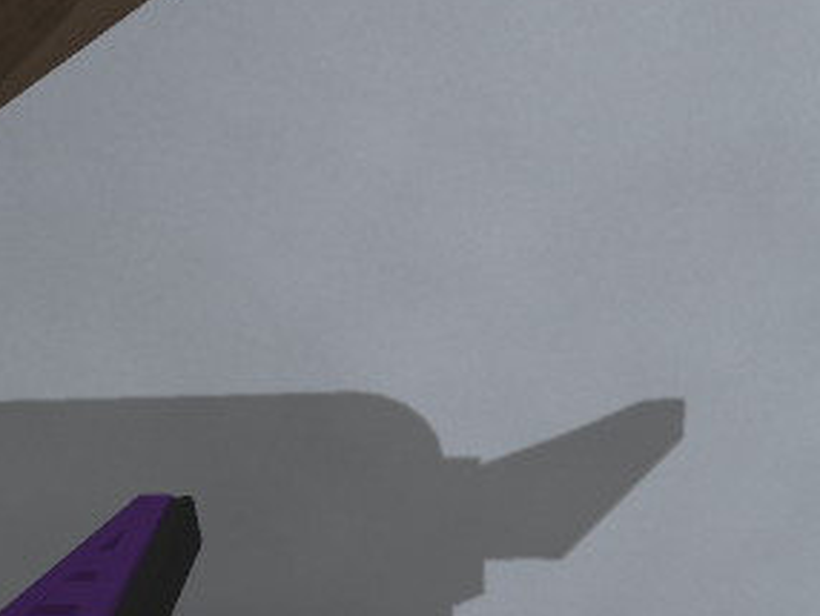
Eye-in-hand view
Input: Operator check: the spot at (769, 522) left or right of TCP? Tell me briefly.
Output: It's right for the spot at (769, 522).
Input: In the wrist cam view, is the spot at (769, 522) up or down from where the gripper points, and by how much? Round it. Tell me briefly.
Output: 1 in down.
